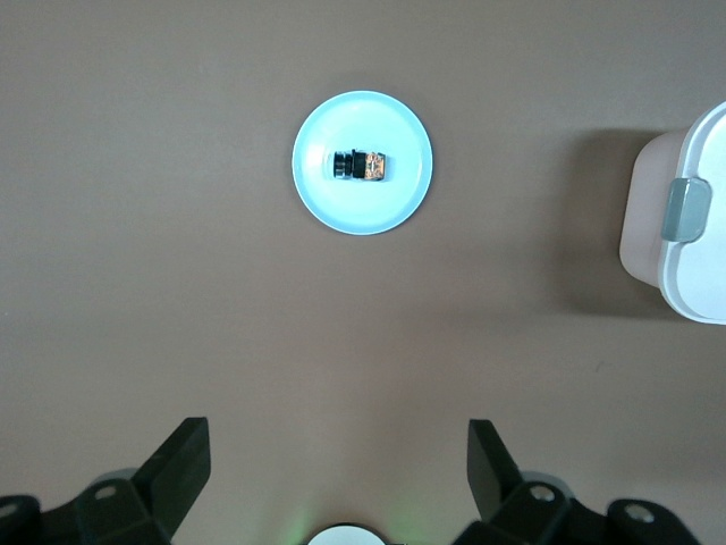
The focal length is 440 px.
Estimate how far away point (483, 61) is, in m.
0.568
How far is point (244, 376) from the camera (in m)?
0.662
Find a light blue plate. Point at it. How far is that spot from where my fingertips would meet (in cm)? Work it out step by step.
Where the fingertips would meet: at (338, 443), depth ≈ 16.4 cm
Light blue plate: at (361, 119), depth ≈ 58.0 cm
Ahead = object depth − fingertip depth = 58.0 − 16.4 = 41.6 cm
Right of the fingertips ≈ 0.3 cm
Down from the fingertips ≈ -27.0 cm
Distance = √(ahead² + right² + down²) = √(41.6² + 0.3² + (-27.0)²) = 49.6 cm
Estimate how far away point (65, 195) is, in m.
0.615
